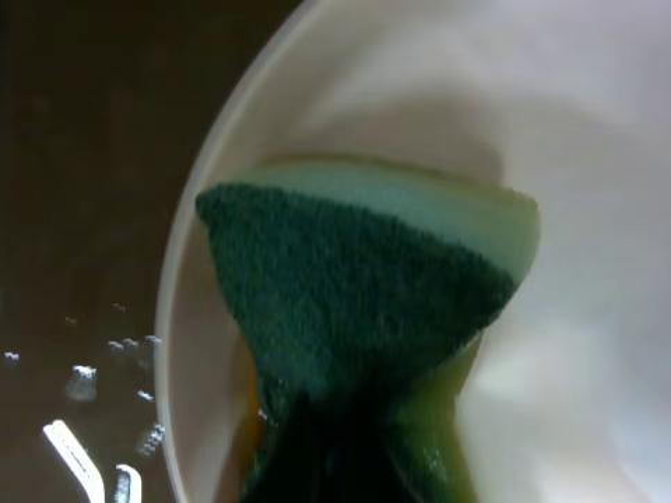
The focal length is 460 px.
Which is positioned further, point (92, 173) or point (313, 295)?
point (92, 173)

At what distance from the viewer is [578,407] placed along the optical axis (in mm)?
100

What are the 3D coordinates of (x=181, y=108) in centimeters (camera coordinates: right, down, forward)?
(-3.9, -3.6, 11.3)

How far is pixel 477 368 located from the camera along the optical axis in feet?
0.332

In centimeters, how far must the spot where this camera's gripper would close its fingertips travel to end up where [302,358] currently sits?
1.7

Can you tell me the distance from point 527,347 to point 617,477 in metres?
0.035

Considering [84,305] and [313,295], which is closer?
[313,295]

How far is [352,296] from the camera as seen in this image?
0.081 metres

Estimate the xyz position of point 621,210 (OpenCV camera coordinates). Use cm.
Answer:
(5.9, -0.9, 9.3)

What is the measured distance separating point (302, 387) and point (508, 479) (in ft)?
0.186

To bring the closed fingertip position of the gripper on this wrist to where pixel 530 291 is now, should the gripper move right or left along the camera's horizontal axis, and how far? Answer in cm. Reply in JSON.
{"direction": "right", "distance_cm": 4.3}

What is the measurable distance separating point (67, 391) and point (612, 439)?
0.456 feet

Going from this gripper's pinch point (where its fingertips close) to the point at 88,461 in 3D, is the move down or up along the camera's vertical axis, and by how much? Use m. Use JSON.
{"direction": "down", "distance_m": 0.025}

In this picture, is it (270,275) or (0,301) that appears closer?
(270,275)

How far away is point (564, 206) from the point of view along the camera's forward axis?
0.095m

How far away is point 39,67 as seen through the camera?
120 mm

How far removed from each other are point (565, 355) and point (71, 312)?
0.125 m

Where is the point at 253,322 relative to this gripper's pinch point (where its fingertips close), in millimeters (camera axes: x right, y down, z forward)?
(-15, -20, -7)

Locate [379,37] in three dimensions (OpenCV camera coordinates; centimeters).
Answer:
(0.8, -4.1, 8.7)

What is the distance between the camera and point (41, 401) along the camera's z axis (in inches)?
5.03

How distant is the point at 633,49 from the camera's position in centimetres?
8.9

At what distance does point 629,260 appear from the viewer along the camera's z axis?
3.71 inches

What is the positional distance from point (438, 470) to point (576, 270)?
0.178 feet

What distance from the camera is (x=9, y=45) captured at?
0.121 metres

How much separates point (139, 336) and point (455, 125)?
0.311ft
